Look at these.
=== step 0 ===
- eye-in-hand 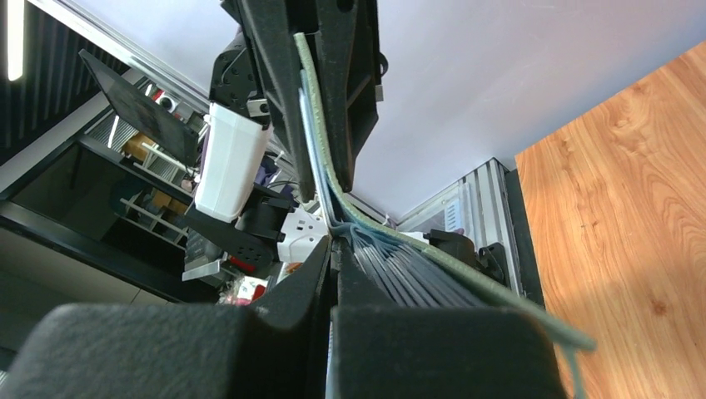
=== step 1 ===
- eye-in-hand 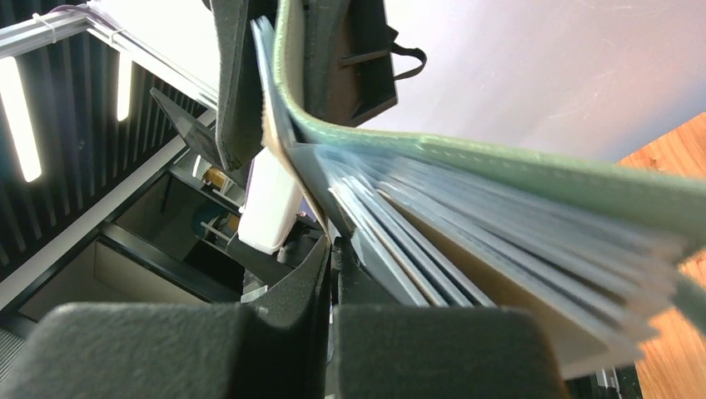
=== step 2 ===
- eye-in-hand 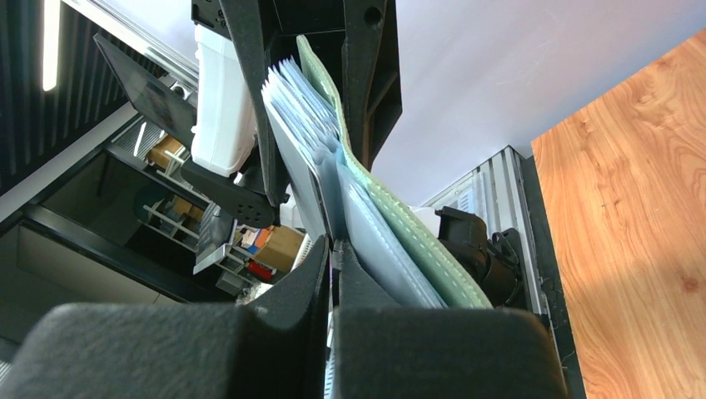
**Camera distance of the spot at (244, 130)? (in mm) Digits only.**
382

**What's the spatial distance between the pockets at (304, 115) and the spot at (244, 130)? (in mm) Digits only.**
274

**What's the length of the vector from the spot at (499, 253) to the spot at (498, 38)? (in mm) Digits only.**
339

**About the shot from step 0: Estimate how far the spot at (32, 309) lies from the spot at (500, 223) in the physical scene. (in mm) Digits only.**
4685

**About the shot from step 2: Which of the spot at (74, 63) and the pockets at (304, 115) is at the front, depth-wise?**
pockets at (304, 115)

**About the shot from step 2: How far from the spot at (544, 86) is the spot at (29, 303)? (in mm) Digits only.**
4906

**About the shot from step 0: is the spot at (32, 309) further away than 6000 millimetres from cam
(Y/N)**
N

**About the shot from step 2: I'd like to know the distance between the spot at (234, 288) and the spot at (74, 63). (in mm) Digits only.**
2945

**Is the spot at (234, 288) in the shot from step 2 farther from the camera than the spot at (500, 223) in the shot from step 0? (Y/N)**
Y

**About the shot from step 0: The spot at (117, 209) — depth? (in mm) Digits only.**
4146

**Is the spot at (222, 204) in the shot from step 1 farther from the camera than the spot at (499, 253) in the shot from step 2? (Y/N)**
Y

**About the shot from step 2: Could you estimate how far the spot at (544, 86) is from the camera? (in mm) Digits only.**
600

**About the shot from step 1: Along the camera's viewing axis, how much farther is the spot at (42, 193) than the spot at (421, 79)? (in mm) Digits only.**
2540

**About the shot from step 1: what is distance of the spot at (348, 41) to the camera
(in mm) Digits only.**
156

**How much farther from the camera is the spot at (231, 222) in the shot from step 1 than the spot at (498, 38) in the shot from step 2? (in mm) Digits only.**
4251

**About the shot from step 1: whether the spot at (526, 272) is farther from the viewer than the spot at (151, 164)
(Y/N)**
N

